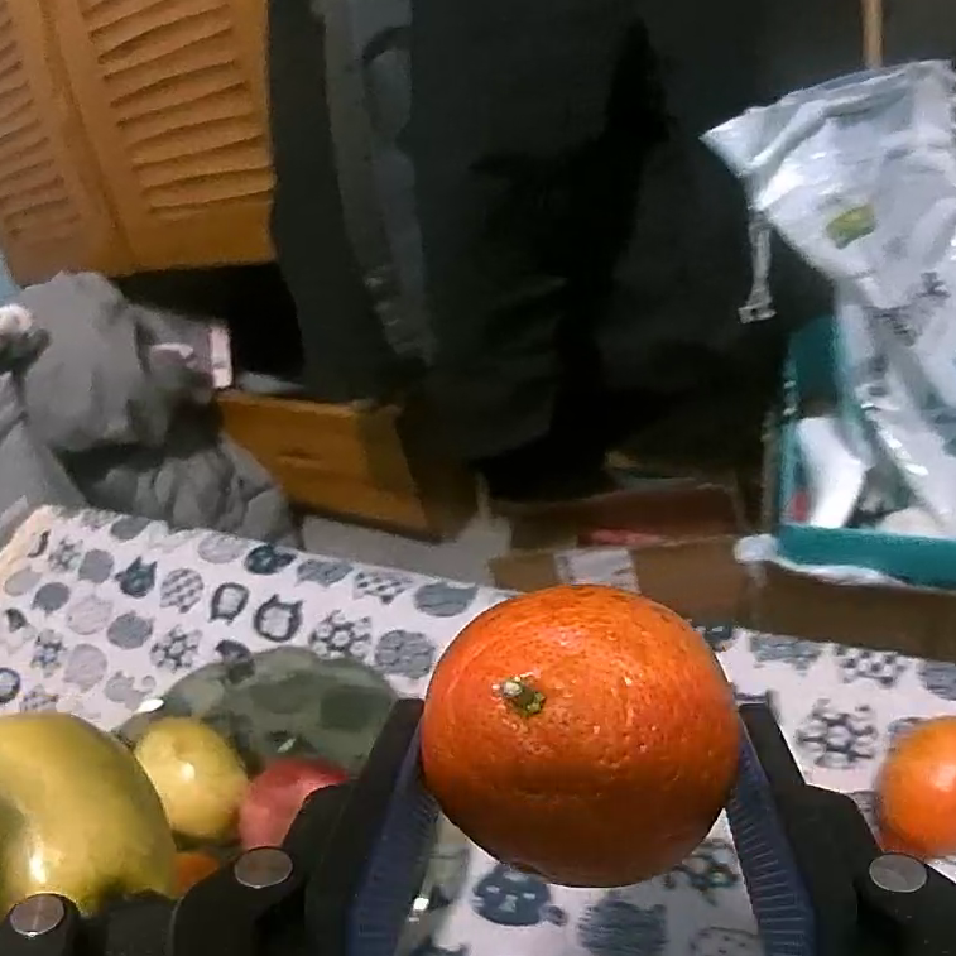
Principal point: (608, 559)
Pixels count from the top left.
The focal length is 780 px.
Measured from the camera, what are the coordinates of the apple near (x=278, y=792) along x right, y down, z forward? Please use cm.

-14.3, 12.5, 33.8

